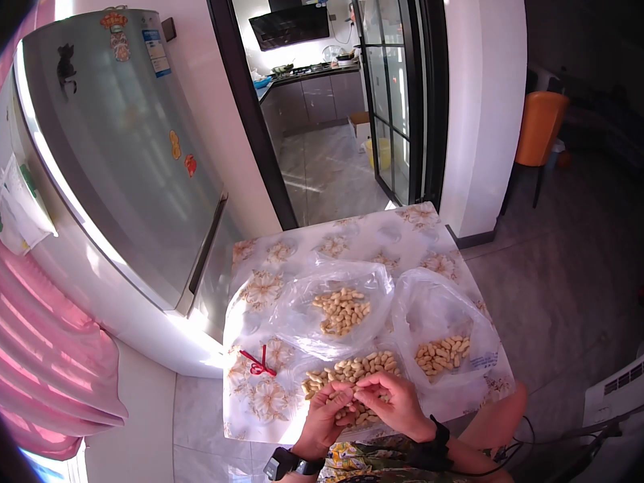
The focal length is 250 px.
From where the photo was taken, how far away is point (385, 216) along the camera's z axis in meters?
0.729

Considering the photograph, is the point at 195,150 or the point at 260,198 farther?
the point at 260,198

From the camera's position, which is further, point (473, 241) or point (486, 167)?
point (473, 241)

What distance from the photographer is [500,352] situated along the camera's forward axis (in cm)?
37.7

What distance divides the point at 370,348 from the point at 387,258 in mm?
255

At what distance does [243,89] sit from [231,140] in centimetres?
20.4

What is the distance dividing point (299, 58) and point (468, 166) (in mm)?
2552

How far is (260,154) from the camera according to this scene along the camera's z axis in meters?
0.888

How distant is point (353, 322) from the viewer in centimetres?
48.3

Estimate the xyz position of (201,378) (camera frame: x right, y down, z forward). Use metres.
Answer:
(-0.627, 0.703, 1.016)

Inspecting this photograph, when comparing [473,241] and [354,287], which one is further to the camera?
[473,241]

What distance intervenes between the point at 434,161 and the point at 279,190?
695 millimetres

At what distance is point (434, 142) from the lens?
911 mm

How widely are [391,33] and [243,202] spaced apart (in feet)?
9.036

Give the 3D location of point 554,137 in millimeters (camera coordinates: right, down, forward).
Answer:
(1417, -636, 889)

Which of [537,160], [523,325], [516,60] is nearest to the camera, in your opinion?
[516,60]

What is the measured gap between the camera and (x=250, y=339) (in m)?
0.533

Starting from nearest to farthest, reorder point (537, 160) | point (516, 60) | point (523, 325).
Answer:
point (516, 60)
point (523, 325)
point (537, 160)

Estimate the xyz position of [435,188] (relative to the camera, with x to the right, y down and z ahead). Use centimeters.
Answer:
(53.7, -24.9, 106.2)

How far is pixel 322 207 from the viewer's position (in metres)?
1.755

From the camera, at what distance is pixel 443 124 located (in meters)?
0.826

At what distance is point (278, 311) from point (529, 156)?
149.2 centimetres

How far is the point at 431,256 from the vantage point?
1.956 feet
